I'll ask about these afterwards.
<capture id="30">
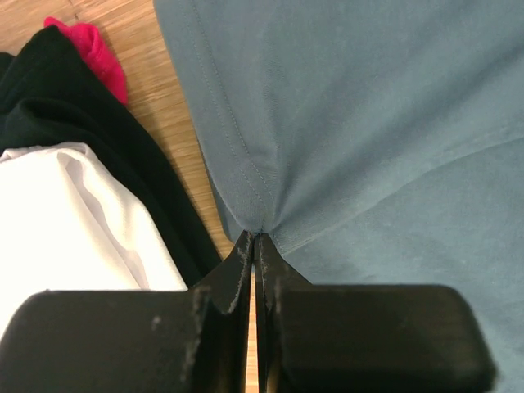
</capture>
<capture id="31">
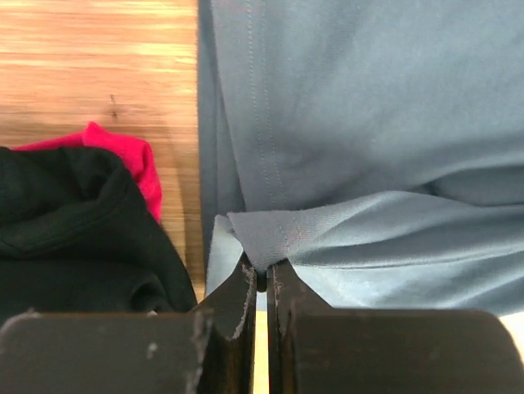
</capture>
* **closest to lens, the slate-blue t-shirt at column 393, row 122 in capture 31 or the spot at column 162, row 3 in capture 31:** spot at column 162, row 3 in capture 31
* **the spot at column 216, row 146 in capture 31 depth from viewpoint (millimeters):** 193
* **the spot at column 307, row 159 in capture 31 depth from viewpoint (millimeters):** 197
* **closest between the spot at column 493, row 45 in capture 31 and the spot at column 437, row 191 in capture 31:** spot at column 493, row 45 in capture 31
